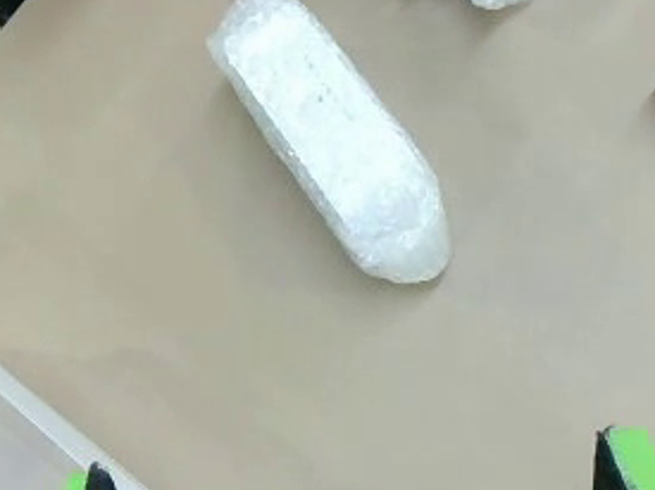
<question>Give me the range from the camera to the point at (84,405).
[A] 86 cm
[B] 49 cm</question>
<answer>[B]</answer>
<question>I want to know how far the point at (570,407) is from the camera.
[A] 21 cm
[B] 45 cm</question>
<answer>[B]</answer>
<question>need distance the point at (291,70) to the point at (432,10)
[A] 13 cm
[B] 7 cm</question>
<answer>[A]</answer>
